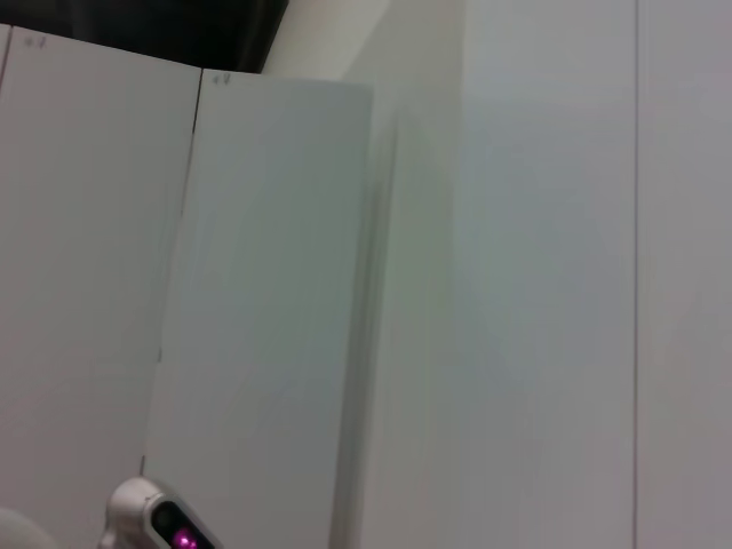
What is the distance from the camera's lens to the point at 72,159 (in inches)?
57.41

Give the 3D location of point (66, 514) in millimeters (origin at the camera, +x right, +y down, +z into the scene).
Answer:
(-606, 470, 1382)

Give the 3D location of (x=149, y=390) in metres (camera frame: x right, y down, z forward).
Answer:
(-0.465, 0.237, 1.443)

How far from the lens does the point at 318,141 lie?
1.519 m

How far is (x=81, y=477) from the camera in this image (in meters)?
1.398

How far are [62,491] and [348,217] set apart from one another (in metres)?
0.798

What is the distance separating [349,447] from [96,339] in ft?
1.854

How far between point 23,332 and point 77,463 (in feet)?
0.936

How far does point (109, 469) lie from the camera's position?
55.52 inches

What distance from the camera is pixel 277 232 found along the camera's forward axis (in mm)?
1494

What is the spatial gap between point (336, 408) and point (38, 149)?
0.822 m

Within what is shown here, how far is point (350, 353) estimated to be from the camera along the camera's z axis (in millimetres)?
1459

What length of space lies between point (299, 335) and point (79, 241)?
0.492 meters

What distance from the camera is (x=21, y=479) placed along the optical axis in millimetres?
1373

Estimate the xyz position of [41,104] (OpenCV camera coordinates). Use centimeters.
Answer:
(-69.1, -35.8, 145.6)

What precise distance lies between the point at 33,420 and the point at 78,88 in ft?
2.263

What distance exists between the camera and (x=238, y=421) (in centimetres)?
144.6

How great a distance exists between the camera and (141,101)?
4.901 ft
